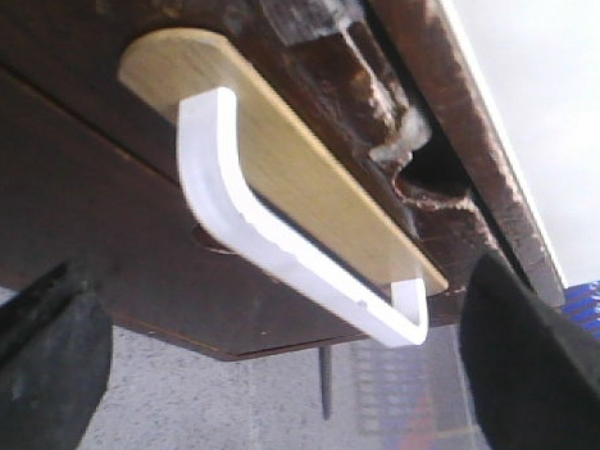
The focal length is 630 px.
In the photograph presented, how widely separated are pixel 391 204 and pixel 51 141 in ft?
0.356

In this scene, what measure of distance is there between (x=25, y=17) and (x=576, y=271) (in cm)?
26.0

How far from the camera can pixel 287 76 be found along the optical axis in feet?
0.491

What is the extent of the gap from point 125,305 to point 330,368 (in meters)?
0.293

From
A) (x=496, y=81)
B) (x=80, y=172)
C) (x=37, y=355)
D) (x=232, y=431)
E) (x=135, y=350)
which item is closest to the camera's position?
(x=37, y=355)

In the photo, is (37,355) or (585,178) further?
(585,178)

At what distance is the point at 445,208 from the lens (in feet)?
0.723

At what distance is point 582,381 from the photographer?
0.076 metres

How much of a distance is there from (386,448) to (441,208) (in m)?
0.472

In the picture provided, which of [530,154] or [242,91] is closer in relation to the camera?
[242,91]

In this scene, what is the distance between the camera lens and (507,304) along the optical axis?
9.4cm

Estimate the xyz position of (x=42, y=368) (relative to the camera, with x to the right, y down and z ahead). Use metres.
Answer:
(-0.033, 0.018, 0.083)

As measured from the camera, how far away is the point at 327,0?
129 millimetres

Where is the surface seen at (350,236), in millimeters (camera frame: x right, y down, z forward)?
(18, 4, 226)

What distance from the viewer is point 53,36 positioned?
134 millimetres

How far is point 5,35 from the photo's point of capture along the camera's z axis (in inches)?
5.26

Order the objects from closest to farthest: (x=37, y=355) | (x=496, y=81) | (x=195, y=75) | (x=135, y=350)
1. (x=37, y=355)
2. (x=195, y=75)
3. (x=496, y=81)
4. (x=135, y=350)

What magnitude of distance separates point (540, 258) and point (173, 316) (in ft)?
0.561

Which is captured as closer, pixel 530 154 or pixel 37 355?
pixel 37 355

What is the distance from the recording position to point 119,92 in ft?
0.500

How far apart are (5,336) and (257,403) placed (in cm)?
36.6

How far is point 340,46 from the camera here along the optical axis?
141 mm

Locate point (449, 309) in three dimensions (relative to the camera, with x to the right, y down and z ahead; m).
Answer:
(0.076, 0.042, 0.325)
